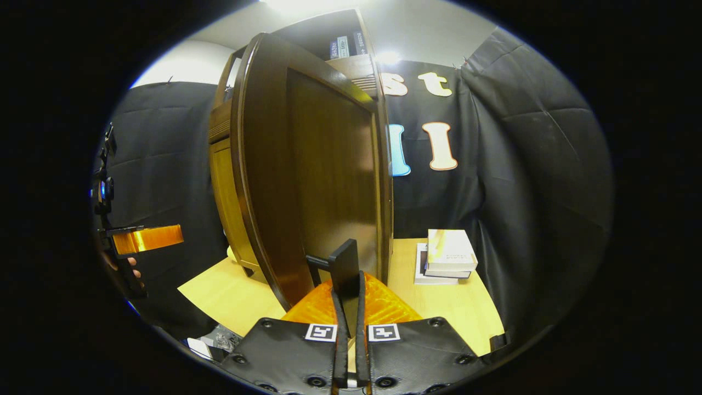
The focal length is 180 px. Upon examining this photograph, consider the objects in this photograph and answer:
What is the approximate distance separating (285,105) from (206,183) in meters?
1.152

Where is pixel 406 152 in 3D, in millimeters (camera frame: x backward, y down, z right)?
(-793, -270, 265)

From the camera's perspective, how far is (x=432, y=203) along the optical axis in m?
0.806

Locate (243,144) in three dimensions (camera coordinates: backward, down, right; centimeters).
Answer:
(-8.4, -3.8, -6.4)

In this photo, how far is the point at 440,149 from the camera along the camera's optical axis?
2.492 feet

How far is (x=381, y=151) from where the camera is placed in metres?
0.282

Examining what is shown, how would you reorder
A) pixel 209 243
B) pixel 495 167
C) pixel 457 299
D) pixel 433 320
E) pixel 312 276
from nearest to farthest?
pixel 433 320, pixel 312 276, pixel 457 299, pixel 495 167, pixel 209 243

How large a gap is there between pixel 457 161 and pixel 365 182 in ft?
2.469

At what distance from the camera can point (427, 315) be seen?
31.7cm

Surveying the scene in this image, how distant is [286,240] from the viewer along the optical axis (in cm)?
11.7

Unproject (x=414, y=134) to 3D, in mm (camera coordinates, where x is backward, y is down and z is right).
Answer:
(-781, -381, 312)

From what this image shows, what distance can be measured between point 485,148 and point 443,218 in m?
0.486

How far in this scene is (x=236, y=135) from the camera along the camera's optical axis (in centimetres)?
8.3

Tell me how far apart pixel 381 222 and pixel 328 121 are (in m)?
0.217

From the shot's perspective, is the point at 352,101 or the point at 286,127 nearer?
the point at 286,127

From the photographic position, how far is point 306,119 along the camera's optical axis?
130mm

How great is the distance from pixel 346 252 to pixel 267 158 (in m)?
0.091

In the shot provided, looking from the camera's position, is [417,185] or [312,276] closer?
[312,276]

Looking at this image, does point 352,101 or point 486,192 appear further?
point 486,192

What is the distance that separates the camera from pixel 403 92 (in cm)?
78.7

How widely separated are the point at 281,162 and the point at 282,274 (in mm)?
92

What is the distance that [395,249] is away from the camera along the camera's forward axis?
686 millimetres

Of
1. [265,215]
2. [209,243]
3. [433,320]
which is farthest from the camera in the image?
[209,243]
